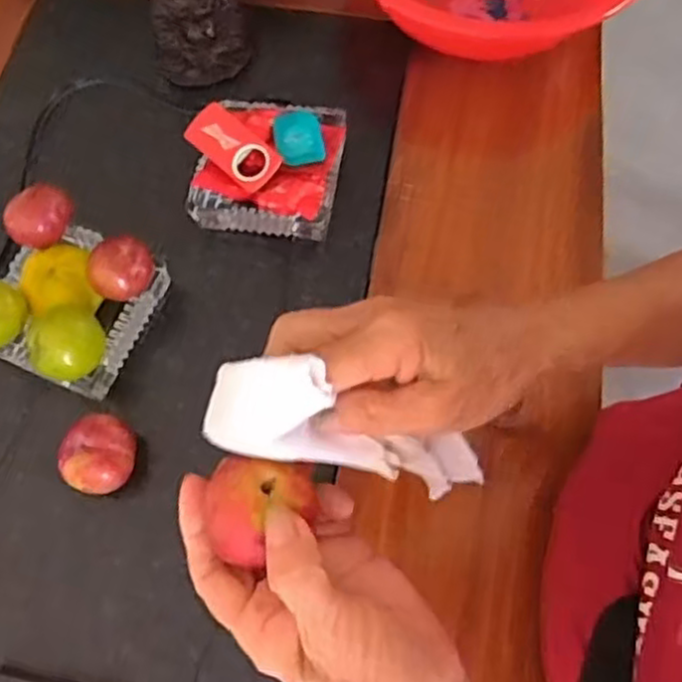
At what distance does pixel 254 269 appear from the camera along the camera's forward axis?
630mm

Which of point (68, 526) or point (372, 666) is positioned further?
point (68, 526)

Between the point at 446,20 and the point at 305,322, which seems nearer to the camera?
the point at 305,322

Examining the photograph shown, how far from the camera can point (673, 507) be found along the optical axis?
372mm

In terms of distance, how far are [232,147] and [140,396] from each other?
0.713 feet

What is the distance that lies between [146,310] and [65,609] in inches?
8.59

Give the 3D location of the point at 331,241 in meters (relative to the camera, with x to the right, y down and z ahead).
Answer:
(-0.009, -0.090, 0.639)

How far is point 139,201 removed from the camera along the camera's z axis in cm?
65.0

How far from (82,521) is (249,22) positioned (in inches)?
17.76

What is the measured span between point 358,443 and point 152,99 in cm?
47.7

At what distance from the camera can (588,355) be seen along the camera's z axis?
34.6 centimetres

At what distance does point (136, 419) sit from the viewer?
0.59 m

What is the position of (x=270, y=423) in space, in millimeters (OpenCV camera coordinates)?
(-30, 32, 318)

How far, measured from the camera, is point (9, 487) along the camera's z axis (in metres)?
0.57

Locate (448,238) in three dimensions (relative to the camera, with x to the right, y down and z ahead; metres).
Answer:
(0.094, -0.093, 0.638)

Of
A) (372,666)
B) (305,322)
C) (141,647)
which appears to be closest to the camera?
(372,666)

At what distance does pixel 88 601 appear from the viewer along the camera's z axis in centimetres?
54.9

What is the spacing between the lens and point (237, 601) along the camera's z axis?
33.4 cm

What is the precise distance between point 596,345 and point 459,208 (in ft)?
1.06

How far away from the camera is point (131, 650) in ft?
1.76

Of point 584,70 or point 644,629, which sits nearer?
point 644,629

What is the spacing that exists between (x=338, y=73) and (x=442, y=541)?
428mm

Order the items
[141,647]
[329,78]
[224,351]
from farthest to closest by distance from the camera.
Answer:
[329,78], [224,351], [141,647]
